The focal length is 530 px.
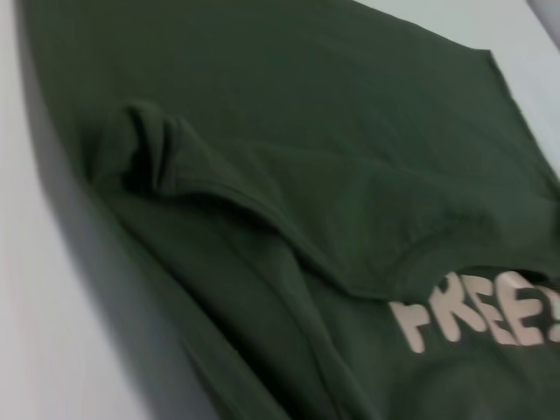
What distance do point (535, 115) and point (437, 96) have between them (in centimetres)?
20.2

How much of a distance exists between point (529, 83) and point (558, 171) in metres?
0.156

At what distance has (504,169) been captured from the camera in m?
0.505

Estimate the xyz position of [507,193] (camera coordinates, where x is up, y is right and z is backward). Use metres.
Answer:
(0.017, 0.207, -0.477)

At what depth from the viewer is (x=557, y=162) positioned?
23.55 inches

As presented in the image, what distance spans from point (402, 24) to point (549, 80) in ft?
1.060

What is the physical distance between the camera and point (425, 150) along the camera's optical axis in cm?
43.8

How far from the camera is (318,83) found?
1.325 feet

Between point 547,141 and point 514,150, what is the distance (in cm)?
10.2

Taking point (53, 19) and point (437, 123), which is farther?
point (437, 123)

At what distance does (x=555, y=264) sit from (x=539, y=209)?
0.058 m

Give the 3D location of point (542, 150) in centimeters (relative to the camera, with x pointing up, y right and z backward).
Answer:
(6.8, 29.3, -58.6)

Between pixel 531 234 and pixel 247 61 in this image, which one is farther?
pixel 531 234

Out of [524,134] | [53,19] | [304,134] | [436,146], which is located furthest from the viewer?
[524,134]

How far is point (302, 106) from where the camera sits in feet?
1.241

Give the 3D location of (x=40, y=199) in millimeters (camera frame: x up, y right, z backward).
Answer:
(6, -103, -237)

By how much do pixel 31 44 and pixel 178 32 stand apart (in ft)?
0.316

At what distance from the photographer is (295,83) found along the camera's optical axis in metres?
0.387

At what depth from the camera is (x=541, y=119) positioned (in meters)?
0.638

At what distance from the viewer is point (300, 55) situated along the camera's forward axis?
0.409m

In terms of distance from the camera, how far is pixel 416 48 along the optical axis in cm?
53.2

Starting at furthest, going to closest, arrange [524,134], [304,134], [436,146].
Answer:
1. [524,134]
2. [436,146]
3. [304,134]

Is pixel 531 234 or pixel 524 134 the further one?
pixel 524 134
